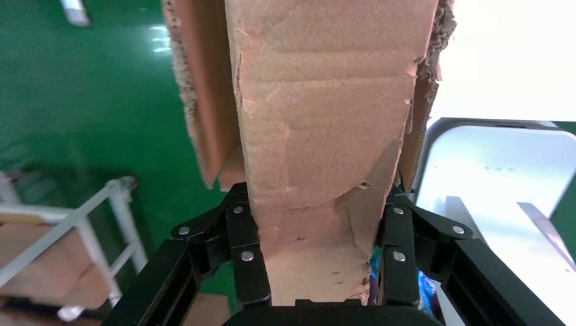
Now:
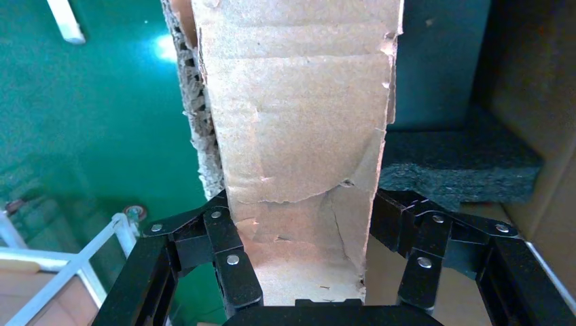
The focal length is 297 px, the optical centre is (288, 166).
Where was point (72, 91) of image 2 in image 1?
[74, 69]
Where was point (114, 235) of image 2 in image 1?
[108, 198]
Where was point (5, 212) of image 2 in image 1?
[8, 179]
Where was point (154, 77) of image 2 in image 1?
[148, 58]
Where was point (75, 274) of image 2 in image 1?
[73, 226]
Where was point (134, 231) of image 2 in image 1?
[126, 198]
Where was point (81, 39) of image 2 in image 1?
[85, 22]
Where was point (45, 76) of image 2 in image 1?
[51, 55]
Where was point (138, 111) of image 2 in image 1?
[133, 88]
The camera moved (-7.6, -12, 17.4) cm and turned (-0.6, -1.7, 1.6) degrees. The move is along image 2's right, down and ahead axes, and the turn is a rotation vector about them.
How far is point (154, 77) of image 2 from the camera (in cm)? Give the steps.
In image 1: (148, 58)
Lens distortion: small
With the camera's turn undone = (148, 58) rotated by (0.6, 1.7, -1.6) degrees = (155, 60)
Parallax in y = 60 − 77 = -17 px
Pixels from centre = 60 − 166 = -106 px
Depth = (focal length × move down − pixels from centre × move ahead) / parallax = (297 × (-12) − (-106) × 17.4) / (-17) = (-3564 − (-1844.4)) / (-17) = -1719.6 / (-17) = 101.2 cm
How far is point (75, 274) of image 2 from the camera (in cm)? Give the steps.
In image 1: (73, 226)
Lens distortion: small
With the camera's turn undone = (73, 226) rotated by (0.6, 1.7, -1.6) degrees = (88, 227)
Parallax in y = 227 − 274 = -47 px
Pixels from centre = 227 − 166 = 61 px
Depth = (focal length × move down − pixels from centre × move ahead) / parallax = (297 × (-12) − 61 × 17.4) / (-47) = (-3564 − 1061.4) / (-47) = -4625.4 / (-47) = 98.4 cm
